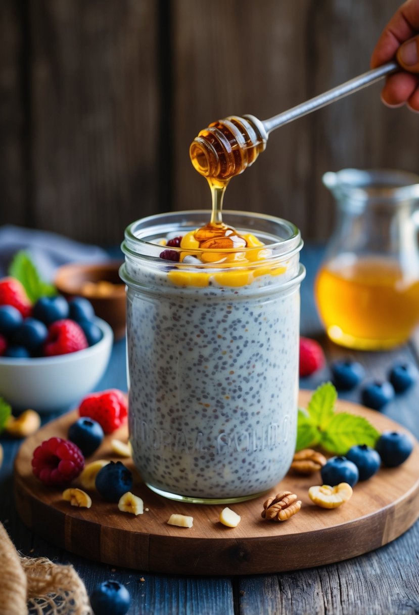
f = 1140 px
So how far is the glass jar at (211, 358) from the raspberry at (57, 462), in centimetres? Return JSON. -> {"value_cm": 9.2}
distance camera the surface at (307, 314)
(in centimetres) Return JSON. -> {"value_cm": 74.7}
How far is the mint sprig at (332, 425) from me, looking through this camera, in centimetres? Return JSON. -> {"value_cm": 52.7}
is the camera less than 100 cm away from the wooden bowl at (97, 290)
Return JSON. -> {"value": true}
How far back from the lens is the blueberry at (86, 435), in centimetres? Return JSON. -> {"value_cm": 51.9}
I need to know if the surface at (153, 85) is closer than 46 cm to the camera. Return JSON. -> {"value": false}
How far does the surface at (307, 314) sit from the mint sprig at (332, 425), in centimetres? Return JSON. -> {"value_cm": 22.6}
Find the depth of the raspberry at (57, 462). (in centimetres) Return JSON. -> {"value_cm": 50.0}
